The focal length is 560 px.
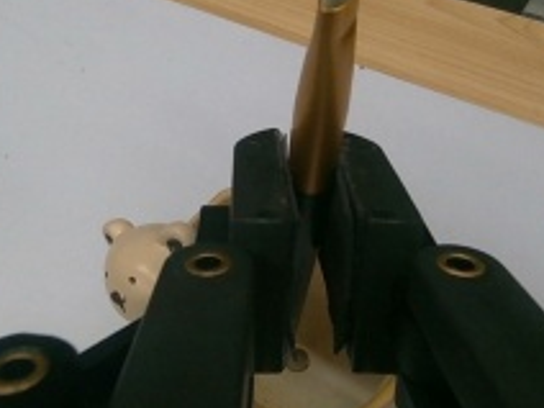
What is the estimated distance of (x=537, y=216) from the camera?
0.244m

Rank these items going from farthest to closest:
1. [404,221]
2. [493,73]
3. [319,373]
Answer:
[493,73] → [319,373] → [404,221]

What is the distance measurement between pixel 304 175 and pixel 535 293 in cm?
16.7

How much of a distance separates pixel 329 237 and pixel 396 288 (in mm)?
18

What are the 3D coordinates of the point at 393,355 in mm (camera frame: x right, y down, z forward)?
(18, 22, 85)

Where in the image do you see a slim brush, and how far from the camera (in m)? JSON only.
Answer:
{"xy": [327, 73], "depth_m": 0.088}

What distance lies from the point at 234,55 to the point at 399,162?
0.384 ft

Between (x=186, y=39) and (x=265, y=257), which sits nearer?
(x=265, y=257)

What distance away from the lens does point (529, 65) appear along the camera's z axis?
12.43 inches

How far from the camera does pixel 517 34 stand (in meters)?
0.330

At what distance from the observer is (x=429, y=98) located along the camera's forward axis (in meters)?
0.284

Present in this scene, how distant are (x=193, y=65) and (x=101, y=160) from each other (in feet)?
0.254

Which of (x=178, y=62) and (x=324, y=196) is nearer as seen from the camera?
(x=324, y=196)

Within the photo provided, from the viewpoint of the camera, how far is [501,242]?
238 mm

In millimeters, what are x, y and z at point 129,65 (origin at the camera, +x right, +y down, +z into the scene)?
(-84, -81, 320)

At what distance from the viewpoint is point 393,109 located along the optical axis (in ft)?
0.931

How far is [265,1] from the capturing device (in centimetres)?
36.8

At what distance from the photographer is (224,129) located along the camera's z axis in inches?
11.33
